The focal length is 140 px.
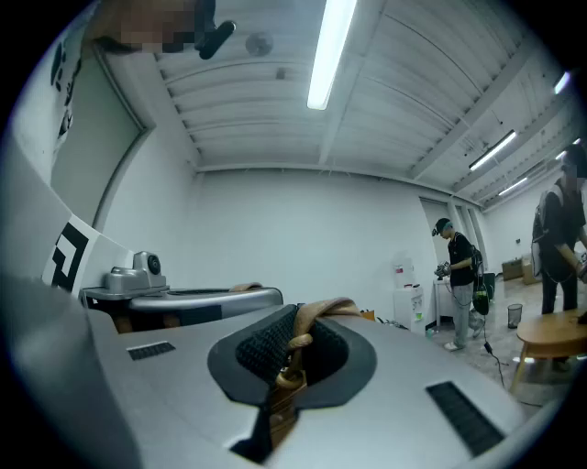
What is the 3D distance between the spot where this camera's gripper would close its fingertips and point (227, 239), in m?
1.912

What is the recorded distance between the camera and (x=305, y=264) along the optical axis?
1.765 m

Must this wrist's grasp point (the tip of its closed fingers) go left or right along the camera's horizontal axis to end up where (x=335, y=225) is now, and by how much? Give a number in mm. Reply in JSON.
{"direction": "right", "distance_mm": 581}

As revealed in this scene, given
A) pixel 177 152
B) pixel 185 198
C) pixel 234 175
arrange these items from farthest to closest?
pixel 234 175, pixel 185 198, pixel 177 152

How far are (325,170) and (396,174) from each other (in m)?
1.410

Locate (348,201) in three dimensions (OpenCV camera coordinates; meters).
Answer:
(0.856, -0.581, 2.100)

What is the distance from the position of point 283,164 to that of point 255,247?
4.369 ft

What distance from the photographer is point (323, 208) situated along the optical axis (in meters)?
2.026

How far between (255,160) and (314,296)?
215.8 centimetres

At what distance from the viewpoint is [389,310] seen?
1620mm

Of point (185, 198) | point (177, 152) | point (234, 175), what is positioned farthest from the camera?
point (234, 175)

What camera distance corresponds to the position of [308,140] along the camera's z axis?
1.771 m

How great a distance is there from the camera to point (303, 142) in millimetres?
1802

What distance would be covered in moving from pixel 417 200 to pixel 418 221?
54.1cm

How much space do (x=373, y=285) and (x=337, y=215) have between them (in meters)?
1.137

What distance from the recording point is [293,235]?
1.867 meters

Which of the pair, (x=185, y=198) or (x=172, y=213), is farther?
(x=185, y=198)

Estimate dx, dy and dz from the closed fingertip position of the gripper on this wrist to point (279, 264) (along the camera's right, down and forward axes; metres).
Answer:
(-0.202, 0.283, 1.633)

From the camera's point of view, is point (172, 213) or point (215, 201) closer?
point (172, 213)

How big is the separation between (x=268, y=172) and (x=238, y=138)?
715 mm

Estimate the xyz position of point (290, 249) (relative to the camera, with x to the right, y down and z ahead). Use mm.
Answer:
(-70, 152, 1808)

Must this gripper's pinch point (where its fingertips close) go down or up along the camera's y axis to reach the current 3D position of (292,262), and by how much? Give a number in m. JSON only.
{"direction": "down", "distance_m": 0.262}

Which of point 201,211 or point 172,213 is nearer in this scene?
point 172,213

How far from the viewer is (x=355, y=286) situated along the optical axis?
67.63 inches

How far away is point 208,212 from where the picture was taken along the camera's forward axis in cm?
187.7

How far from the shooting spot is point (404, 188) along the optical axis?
7.696 feet

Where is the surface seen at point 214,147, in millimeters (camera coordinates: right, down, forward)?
(-1247, -1399, 1713)
